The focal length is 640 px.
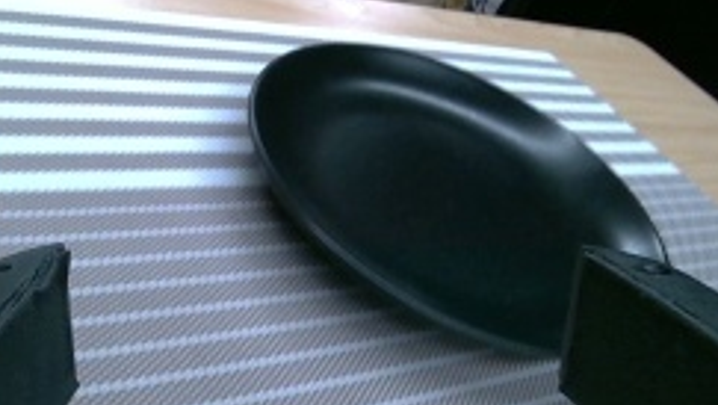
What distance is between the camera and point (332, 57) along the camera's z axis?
34.6 cm

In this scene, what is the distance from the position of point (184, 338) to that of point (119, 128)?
0.376ft

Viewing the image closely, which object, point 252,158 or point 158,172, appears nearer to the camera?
point 158,172

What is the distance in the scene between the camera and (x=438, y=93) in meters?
0.382

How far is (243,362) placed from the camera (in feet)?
0.706

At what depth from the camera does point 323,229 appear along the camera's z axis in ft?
0.785

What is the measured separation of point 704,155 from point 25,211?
0.490 meters

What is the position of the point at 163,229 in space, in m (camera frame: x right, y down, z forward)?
(-0.077, 0.010, 0.245)

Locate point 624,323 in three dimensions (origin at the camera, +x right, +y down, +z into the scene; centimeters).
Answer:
(3.5, 1.7, 9.1)

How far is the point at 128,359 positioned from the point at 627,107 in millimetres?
462

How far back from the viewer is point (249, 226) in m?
0.266

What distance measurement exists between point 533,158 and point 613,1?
1.205m

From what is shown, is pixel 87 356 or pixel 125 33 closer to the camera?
pixel 87 356

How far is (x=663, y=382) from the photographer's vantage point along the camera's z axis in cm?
8.4

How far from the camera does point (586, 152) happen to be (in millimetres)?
378

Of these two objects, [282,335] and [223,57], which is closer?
[282,335]

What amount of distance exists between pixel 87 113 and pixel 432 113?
0.624ft

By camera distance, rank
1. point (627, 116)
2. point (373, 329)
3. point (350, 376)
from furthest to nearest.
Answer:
point (627, 116) > point (373, 329) > point (350, 376)

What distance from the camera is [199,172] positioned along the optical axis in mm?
278

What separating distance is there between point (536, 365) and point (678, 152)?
11.94 inches

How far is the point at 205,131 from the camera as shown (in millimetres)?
302

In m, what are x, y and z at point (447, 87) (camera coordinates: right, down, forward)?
(0.049, -0.065, 0.385)

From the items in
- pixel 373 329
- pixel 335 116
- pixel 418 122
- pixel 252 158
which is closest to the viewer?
pixel 373 329
